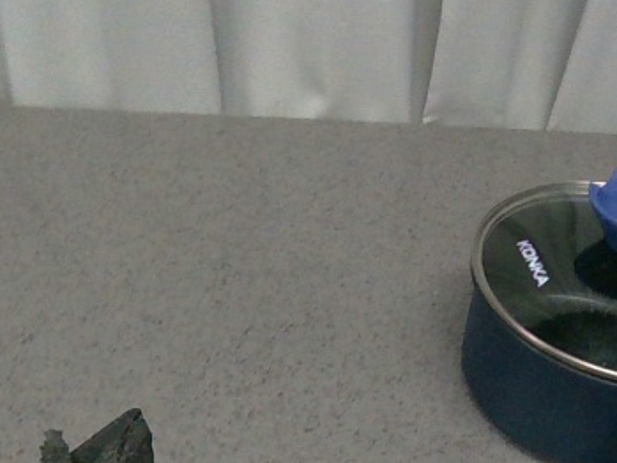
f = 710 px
Report the depth value at the spot at pixel (x=274, y=340). [meters]
0.461 m
Tell me the distance between the camera and the spot at pixel (x=363, y=110). [meters]
0.705 m
What margin of depth does the spot at pixel (x=434, y=145) have over the spot at pixel (x=209, y=396)? [meters]
0.253 m
Give me the range from the camera to the spot at pixel (x=9, y=163). [meters]
0.643 m
Checking: how far is the spot at pixel (x=557, y=60) from my camera right now? [meters]
0.670 m
Please tell me the depth of the spot at pixel (x=23, y=138) as seen from the camera. [meters]
0.677 m
Estimate the distance that separates the spot at pixel (x=9, y=163) and the spot at pixel (x=363, y=110). [meters]
0.323 m
